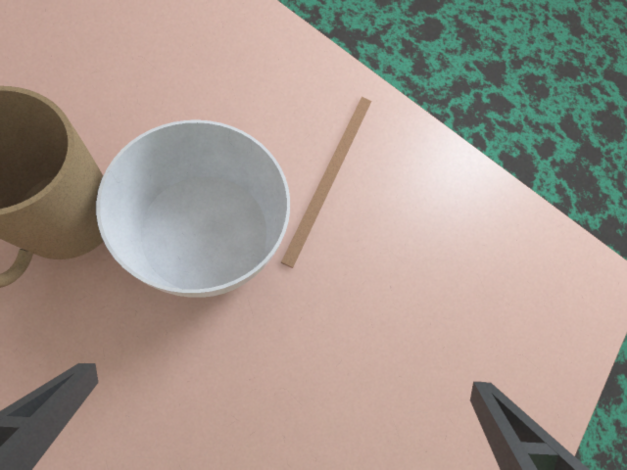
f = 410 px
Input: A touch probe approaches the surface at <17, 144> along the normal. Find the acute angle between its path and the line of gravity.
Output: 88°
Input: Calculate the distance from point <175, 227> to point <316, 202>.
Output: 14 cm
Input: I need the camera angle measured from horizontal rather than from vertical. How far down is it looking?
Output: 69°
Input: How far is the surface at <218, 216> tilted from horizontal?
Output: 0°
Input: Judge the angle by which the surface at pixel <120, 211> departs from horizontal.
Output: 81°
